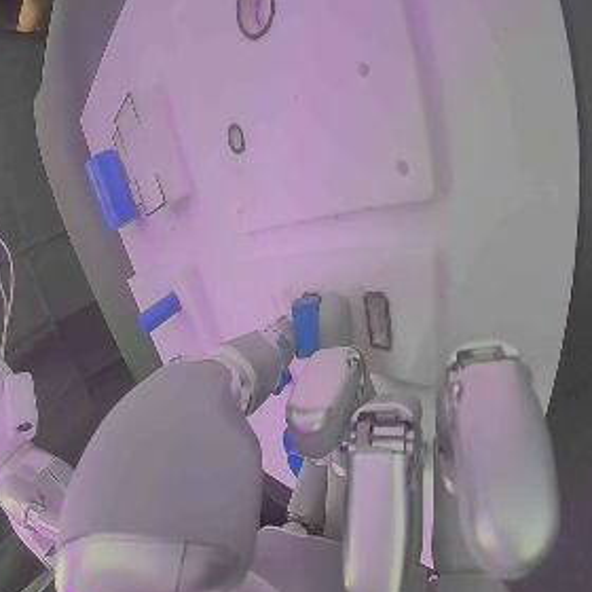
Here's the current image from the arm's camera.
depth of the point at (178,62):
15 cm.
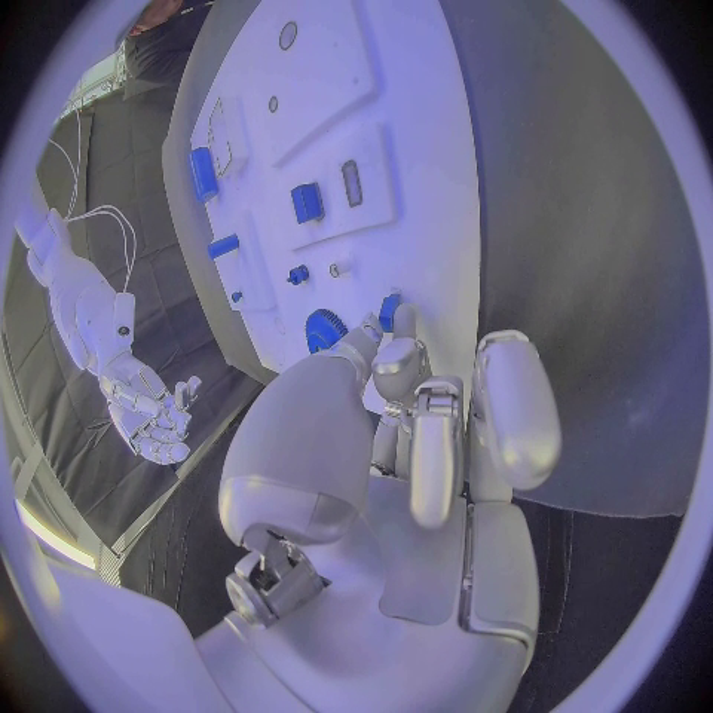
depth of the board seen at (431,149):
9 cm.
